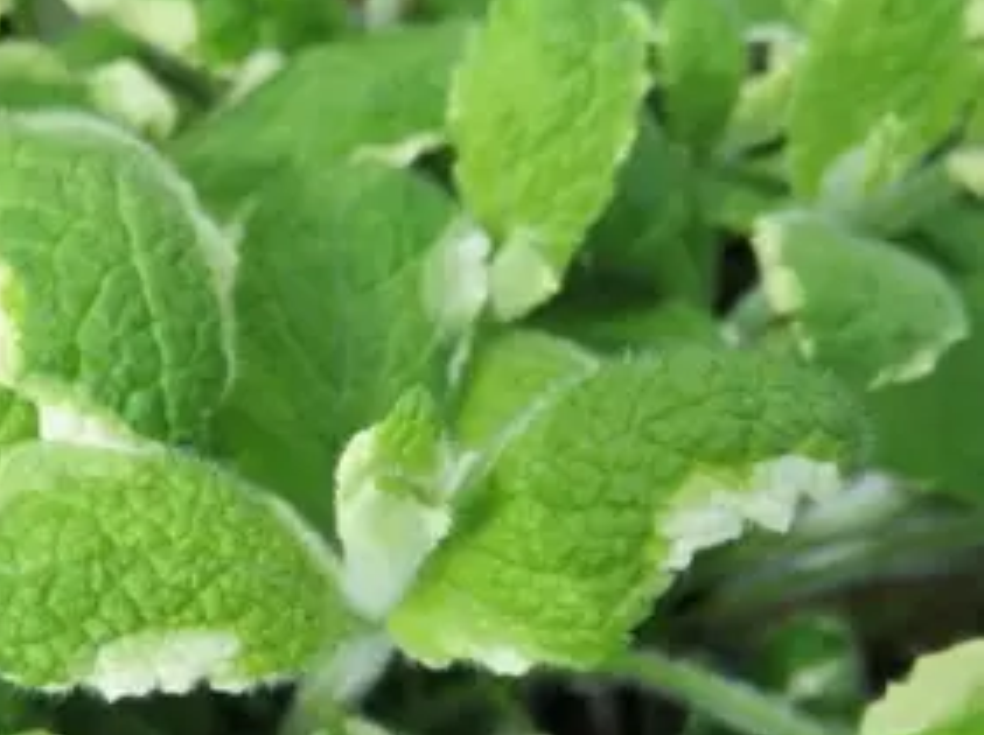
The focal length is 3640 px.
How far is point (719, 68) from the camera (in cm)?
30.1
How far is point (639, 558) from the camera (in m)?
0.238
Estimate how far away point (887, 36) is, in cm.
28.9
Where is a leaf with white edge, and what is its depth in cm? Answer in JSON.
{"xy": [625, 502], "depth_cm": 23.9}
